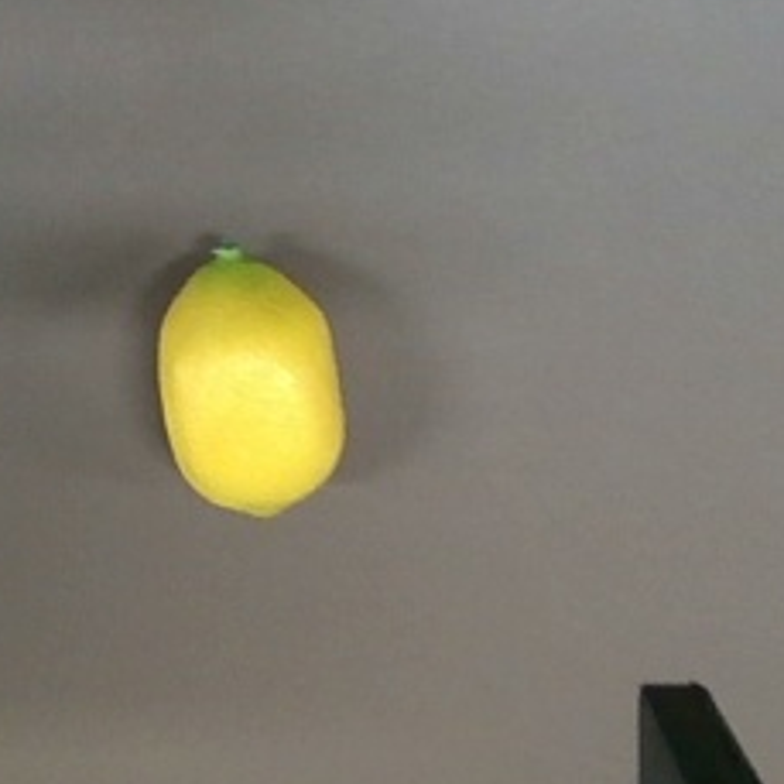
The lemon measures 5.6 cm across.
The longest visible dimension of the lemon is 8.9 cm.
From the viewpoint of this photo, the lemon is 42.0 cm away.
